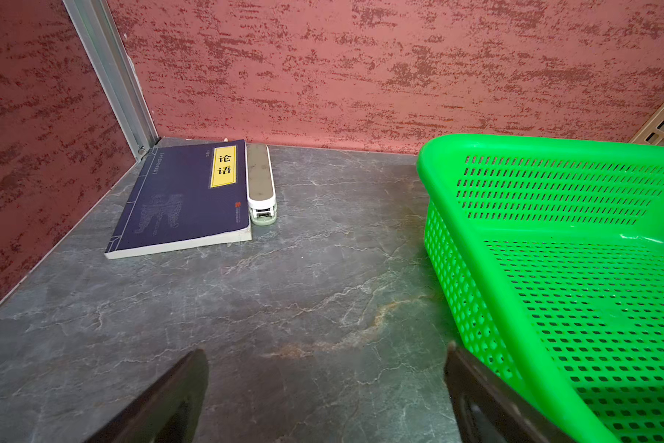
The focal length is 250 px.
**Question:** How far must the arm move sideways so the gripper is aligned with the blue book located at 185,208?
**Answer:** For the blue book located at 185,208: 15.7 cm to the left.

**Question:** how far ahead of the gripper tips is the blue book located at 185,208 along its axis
**Answer:** Close to 18.9 cm.

**Question:** gripper to the green basket located at 554,236: go left or go right?
**Answer:** The green basket located at 554,236? right.

